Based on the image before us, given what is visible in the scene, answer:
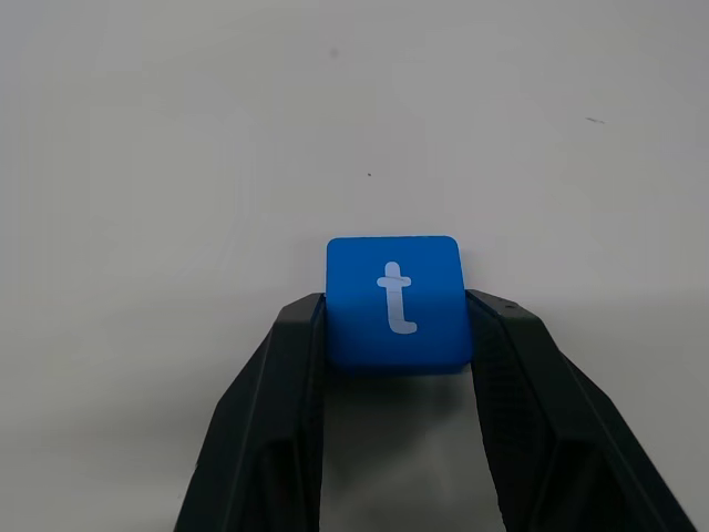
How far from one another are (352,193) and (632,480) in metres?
0.096

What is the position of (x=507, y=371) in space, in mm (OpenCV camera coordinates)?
(26, 17, 71)

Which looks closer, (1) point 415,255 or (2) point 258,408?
(2) point 258,408

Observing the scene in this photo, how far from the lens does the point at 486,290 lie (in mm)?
118

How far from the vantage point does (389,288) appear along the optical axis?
0.314 ft

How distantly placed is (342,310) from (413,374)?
0.020 meters

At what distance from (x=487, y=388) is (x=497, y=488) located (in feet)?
0.057

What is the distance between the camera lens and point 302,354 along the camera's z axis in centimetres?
7.0

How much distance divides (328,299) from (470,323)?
31mm

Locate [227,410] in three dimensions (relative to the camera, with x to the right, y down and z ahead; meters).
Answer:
(-0.018, 0.021, 0.064)

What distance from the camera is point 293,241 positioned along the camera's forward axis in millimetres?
122

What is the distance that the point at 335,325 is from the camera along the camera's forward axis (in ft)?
0.304

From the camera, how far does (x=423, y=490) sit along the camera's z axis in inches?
3.70

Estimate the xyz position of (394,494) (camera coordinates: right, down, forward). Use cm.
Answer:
(1.0, 4.9, 9.3)

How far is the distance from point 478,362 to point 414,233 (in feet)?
0.158

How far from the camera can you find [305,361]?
0.069m

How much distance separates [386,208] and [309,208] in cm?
2.2

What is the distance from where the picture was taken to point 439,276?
0.097m

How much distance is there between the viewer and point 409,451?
0.323 feet

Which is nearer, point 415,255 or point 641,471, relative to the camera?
point 641,471
